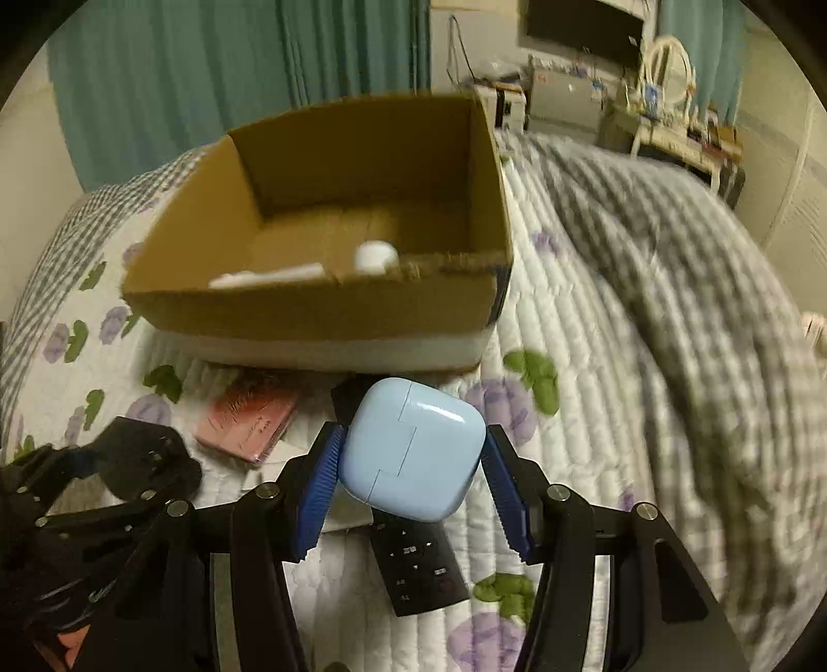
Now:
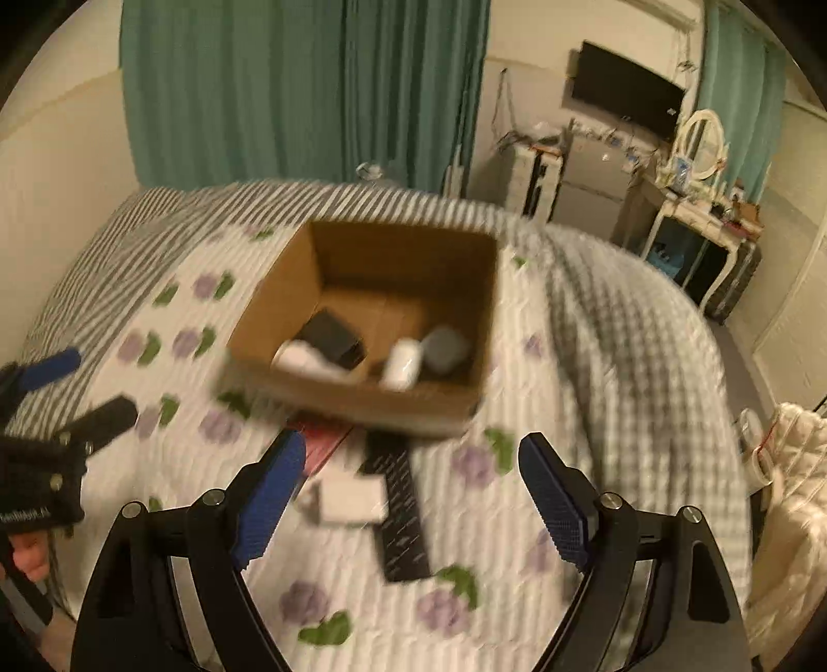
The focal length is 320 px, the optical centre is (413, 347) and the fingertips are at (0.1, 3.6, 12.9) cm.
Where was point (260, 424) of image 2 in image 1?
[193, 402]
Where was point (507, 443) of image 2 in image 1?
[546, 370]
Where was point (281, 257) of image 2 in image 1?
[196, 172]
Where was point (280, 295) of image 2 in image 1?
[200, 220]
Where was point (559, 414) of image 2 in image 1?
[604, 321]
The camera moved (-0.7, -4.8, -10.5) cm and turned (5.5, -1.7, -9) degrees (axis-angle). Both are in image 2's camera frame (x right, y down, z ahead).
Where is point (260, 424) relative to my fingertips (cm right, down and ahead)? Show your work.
Same point in image 1: (193, 402)
Lens distortion: too large to triangulate
Depth by eye ≈ 31.1 cm
Right of the camera ≈ -16.6 cm
Down from the camera ≈ 8.3 cm
From the fingertips = (right, down, depth) − fingertips = (-16.6, 8.3, 31.1) − (0.1, 3.6, 12.9) = (-16.7, 4.7, 18.2) cm
Would closing now pinch that exact spot? no
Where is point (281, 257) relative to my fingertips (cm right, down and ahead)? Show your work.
Same point in image 1: (196, 172)
Lens distortion: too large to triangulate
Depth by eye ≈ 30.8 cm
Right of the camera ≈ -13.8 cm
Down from the camera ≈ -9.5 cm
From the fingertips = (right, down, depth) − fingertips = (-13.8, -9.5, 30.8) − (0.1, 3.6, 12.9) = (-13.9, -13.1, 17.9) cm
Would closing now pinch that exact spot? no
